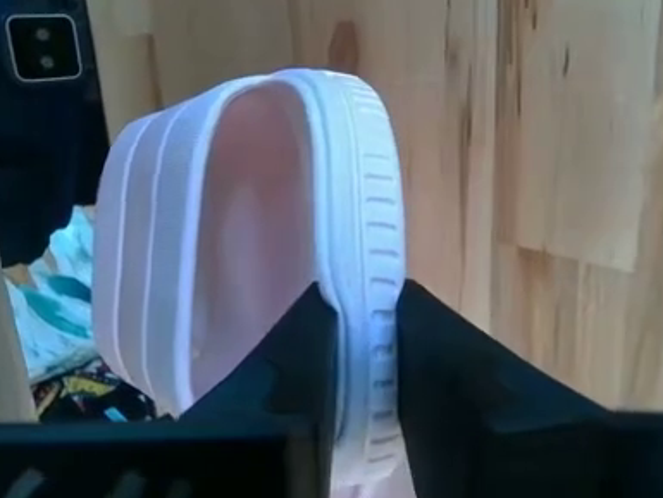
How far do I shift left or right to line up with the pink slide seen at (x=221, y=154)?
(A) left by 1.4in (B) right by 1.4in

(A)

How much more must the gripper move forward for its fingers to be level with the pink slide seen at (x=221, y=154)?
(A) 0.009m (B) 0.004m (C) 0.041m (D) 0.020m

(C)

